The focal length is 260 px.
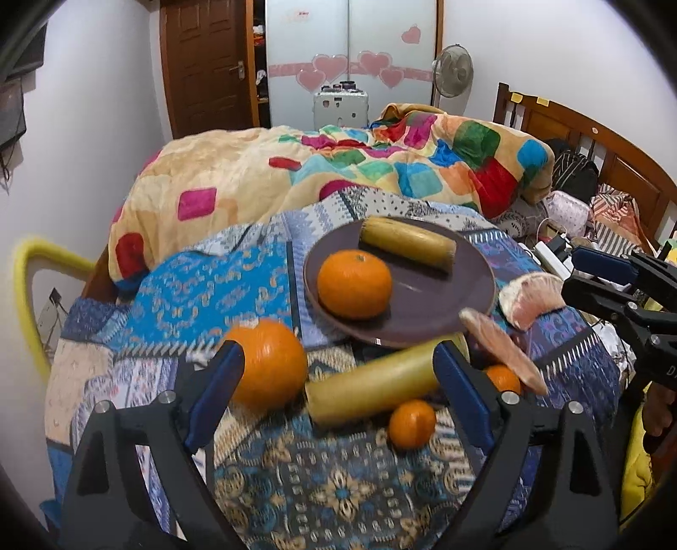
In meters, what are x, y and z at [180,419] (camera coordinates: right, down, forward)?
(-0.048, 0.044, 0.058)

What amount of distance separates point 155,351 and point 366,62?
218.8 centimetres

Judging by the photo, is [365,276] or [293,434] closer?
[293,434]

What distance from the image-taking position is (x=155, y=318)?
0.228 meters

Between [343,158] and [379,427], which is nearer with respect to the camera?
[379,427]

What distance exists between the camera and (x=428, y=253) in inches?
9.98

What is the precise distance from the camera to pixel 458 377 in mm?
83

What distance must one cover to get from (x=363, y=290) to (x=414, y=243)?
0.316 feet

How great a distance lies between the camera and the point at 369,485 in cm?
12.3

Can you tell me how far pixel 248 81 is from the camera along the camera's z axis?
4.736 ft

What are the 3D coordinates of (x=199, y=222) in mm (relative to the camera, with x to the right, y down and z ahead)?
(-280, -100, 459)

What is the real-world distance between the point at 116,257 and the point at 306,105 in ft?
5.809

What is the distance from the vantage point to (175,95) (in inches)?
66.05

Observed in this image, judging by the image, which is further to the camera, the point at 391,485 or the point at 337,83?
the point at 337,83

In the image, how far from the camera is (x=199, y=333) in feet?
0.717

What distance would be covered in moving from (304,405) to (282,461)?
0.046 m

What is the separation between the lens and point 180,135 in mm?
1971

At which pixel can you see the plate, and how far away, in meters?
(444, 313), 0.223 meters
